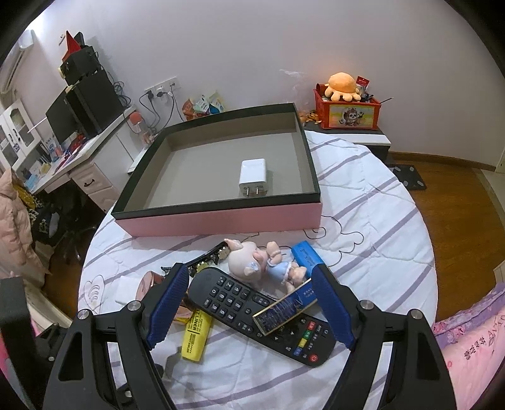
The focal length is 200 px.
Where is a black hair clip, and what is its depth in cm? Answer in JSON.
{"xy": [208, 258], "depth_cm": 22.4}
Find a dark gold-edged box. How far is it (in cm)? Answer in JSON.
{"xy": [284, 309], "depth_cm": 14.5}
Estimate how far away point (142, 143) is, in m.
1.111
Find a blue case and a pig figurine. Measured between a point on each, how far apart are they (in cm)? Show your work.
Blue case: at (307, 255), depth ≈ 19.2 cm
Pig figurine: at (249, 260), depth ≈ 17.3 cm
Difference across the image ≈ 6.0 cm
Depth difference = 19.2 - 17.3 = 1.9 cm
Distance = √(difference across the image² + depth difference²) = √(6.0² + 1.9²) = 6.3 cm
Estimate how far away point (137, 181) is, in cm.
29.4
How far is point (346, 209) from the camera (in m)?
0.223
